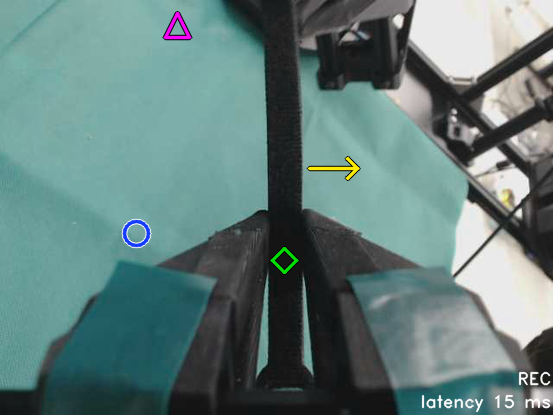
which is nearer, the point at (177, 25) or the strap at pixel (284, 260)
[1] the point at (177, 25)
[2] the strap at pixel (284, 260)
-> 2
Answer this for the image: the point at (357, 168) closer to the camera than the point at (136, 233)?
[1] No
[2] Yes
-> 1
